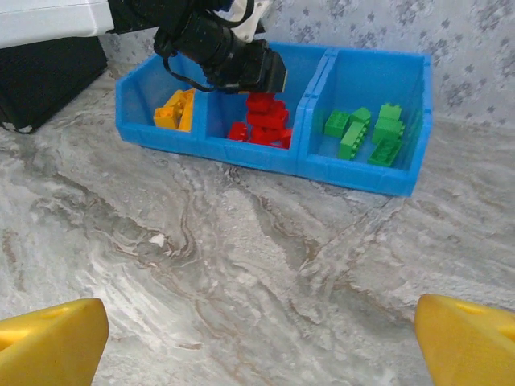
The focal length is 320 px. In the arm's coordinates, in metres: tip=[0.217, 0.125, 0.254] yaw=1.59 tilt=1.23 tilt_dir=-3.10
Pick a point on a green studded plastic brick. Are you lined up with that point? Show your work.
Green studded plastic brick: at (385, 153)
Going straight down, the gripper lands: below the picture
Gap right in the picture ≈ 0.176 m
Gap up in the picture ≈ 0.336 m
Picture right, in the arm's axes = (cos(yaw), sin(yaw)) = (cos(1.59), sin(1.59)) = (-0.019, 1.000)
Picture up, in the arm's axes = (-sin(yaw), cos(yaw)) = (-1.000, -0.019)
Move = gap right * picture right + gap up * picture up = 0.176 * (-0.019, 1.000) + 0.336 * (-1.000, -0.019) = (-0.339, 0.170) m
Goal = tip + move = (0.217, 0.125) + (-0.339, 0.170) = (-0.122, 0.295) m
Length of the move = sqrt((-0.339)^2 + 0.170^2) = 0.379 m
Lined up (within 0.02 m)? 0.379 >= 0.02, so no
